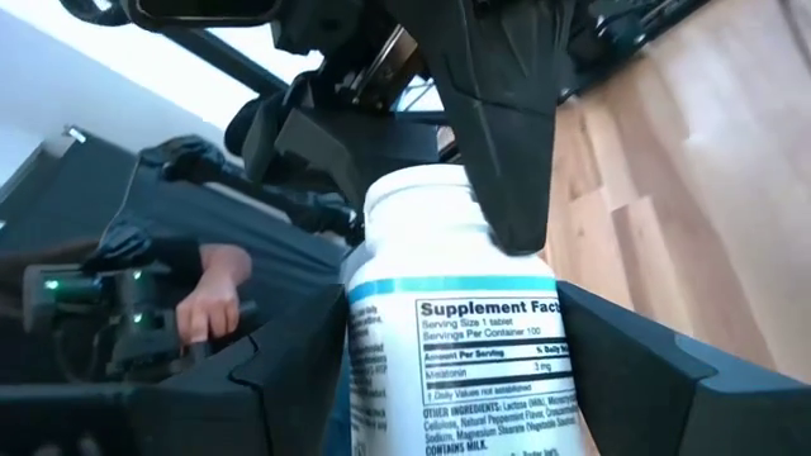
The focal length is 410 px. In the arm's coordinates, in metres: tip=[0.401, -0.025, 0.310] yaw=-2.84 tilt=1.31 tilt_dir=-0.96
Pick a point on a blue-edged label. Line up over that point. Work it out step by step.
Blue-edged label: at (435, 284)
Going straight down, the gripper lands at: (453, 299)
Offset right in the picture ≈ 0.013 m (measured in the arm's xy plane; from this camera angle, the point appears left of the landing spot)
Offset up in the picture ≈ -0.013 m (measured in the arm's xy plane; from this camera angle, the point appears above the landing spot)
Picture right, in the arm's axes = (cos(yaw), sin(yaw)) = (cos(-2.84), sin(-2.84)) = (-0.955, -0.297)
Picture up, in the arm's axes = (-sin(yaw), cos(yaw)) = (0.297, -0.955)
Move = offset right × picture right + offset up × picture up = 0.013 × (-0.955, -0.297) + (-0.013) × (0.297, -0.955) = (-0.016, 0.009) m
New position = tip + move = (0.401, -0.025) + (-0.016, 0.009) = (0.385, -0.016) m
Length of the move = √((-0.016)² + 0.009²) = 0.018 m
Lined up before moving (within 0.02 m)? 0.018 < 0.02, so yes
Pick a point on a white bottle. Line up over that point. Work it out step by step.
White bottle: at (463, 384)
Going straight down, the gripper lands at: (453, 299)
Offset right in the picture ≈ 0.009 m
Offset up in the picture ≈ -0.030 m
Picture right, in the arm's axes = (cos(yaw), sin(yaw)) = (cos(-2.84), sin(-2.84)) = (-0.955, -0.297)
Picture up, in the arm's axes = (-sin(yaw), cos(yaw)) = (0.297, -0.955)
Move = offset right × picture right + offset up × picture up = 0.009 × (-0.955, -0.297) + (-0.030) × (0.297, -0.955) = (-0.018, 0.026) m
New position = tip + move = (0.401, -0.025) + (-0.018, 0.026) = (0.383, 0.001) m
Length of the move = √((-0.018)² + 0.026²) = 0.032 m
Lined up before moving (within 0.02 m)? 0.032 ≥ 0.02, so no
